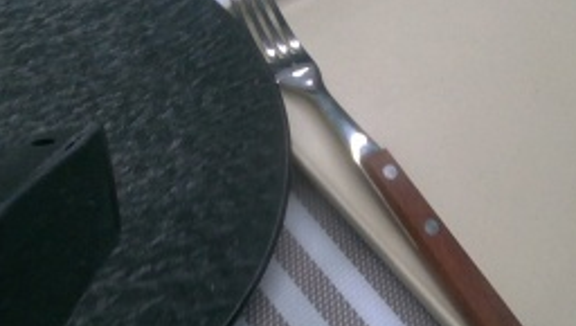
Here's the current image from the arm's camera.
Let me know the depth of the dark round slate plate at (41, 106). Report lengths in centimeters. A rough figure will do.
20

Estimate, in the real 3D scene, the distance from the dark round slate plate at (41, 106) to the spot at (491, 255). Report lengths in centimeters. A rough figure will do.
19

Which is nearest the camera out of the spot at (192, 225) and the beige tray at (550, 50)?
spot at (192, 225)

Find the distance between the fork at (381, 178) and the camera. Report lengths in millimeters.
193

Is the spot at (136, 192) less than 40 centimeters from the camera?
Yes

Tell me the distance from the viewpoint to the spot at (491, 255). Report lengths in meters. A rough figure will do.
0.19

